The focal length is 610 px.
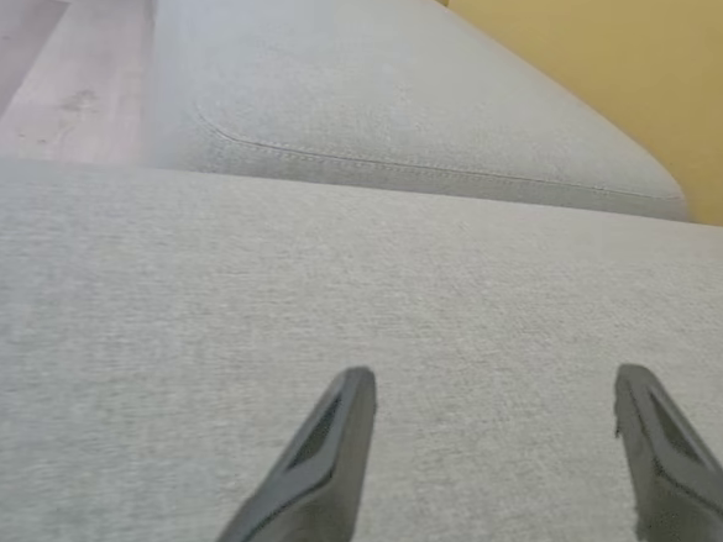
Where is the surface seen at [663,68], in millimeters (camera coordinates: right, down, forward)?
(402, -277, 777)

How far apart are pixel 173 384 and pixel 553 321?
0.149 meters

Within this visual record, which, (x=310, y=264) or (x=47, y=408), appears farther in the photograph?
(x=310, y=264)

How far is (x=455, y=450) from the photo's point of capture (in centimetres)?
17.8

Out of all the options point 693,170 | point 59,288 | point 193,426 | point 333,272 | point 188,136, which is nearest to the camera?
point 193,426

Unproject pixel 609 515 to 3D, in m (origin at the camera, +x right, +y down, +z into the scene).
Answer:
(0.073, 0.073, 0.164)

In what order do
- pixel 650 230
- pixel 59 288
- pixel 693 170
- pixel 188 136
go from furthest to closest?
pixel 693 170, pixel 188 136, pixel 650 230, pixel 59 288

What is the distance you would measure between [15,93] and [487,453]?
146.6cm

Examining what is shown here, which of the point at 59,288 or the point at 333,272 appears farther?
the point at 333,272

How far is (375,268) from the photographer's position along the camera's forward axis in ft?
0.879

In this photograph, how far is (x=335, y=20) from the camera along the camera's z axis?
2.669 feet

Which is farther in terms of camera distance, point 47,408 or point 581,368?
point 581,368

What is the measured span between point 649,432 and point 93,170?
30.6 centimetres

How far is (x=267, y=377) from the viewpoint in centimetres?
19.6

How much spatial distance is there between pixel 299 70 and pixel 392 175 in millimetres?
151

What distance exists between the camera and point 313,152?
0.523m

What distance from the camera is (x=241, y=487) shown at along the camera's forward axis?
0.523 ft

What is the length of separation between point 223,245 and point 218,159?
0.888 feet

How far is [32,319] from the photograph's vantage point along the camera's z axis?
0.206 m

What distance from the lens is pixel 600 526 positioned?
160mm

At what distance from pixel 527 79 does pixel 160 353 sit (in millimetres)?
733

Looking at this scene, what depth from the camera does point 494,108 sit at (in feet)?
2.119

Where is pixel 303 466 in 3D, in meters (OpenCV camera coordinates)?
(-0.008, 0.026, 0.081)
